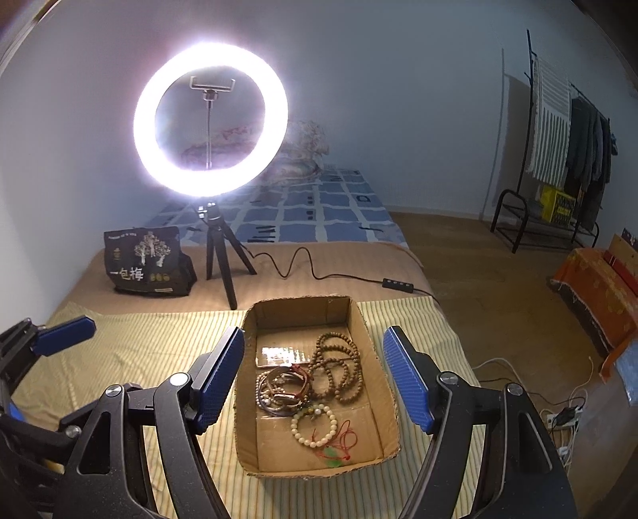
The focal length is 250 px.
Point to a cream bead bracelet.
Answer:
(315, 426)

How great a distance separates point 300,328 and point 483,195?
77.61 inches

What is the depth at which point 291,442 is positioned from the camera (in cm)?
24.3

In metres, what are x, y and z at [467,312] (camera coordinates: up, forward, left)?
(-0.202, 0.887, -0.656)

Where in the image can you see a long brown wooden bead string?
(338,369)

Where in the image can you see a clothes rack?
[524,156]

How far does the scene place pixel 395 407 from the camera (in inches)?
9.05

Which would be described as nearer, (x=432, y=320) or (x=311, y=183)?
(x=432, y=320)

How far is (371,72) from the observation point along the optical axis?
1178 mm

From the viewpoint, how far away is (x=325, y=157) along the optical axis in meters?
1.53

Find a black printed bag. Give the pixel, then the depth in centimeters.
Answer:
[145,267], 44.1 centimeters

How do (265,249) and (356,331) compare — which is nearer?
(356,331)

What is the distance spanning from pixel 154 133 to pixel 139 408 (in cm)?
40.0

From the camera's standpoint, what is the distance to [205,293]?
48.8 cm

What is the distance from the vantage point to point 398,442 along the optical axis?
19.3 cm

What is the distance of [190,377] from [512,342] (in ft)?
3.62

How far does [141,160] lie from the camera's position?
1.011 feet

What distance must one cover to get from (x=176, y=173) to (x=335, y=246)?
43.1 cm

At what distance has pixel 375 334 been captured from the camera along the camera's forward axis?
39.1cm

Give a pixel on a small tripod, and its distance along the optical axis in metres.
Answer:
(218, 240), 0.427 metres

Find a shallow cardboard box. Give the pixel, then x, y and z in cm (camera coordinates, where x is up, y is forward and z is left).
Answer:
(368, 343), at (-10.5, 31.6, -7.4)

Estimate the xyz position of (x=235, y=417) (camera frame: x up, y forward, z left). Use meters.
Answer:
(-0.164, 0.219, 0.084)
